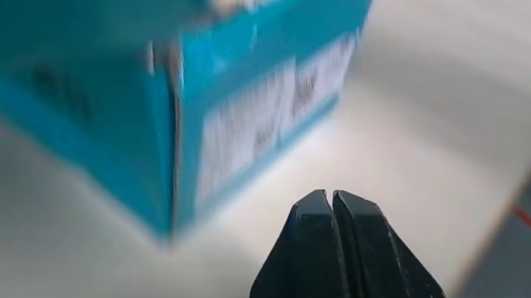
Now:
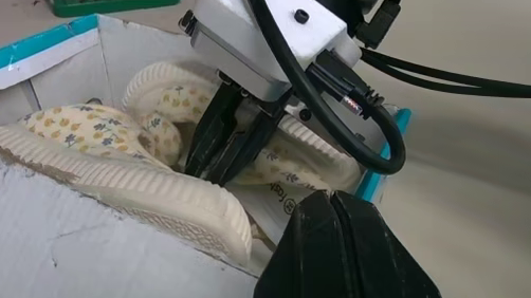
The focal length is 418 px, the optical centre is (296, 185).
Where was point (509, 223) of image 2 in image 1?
[470, 128]
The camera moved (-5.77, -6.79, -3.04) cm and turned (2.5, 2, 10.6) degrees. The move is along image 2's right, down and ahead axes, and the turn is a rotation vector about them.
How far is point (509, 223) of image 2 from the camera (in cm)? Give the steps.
Match in image 1: (470, 128)
Lens distortion: small
Corrected for the turn = (470, 128) rotated by (-2.5, -2, -10.6) degrees = (441, 118)
Disparity in y = 118 - 223 = -105 px
Pixels from centre = 118 - 185 = -67 px
Depth = (focal length · move down - pixels from centre · move ahead) / disparity = (418 · (-6.79) - (-67) · (-3.04)) / (-105) = (-2838.22 - 203.68) / (-105) = -3041.9 / (-105) = 29.0 cm
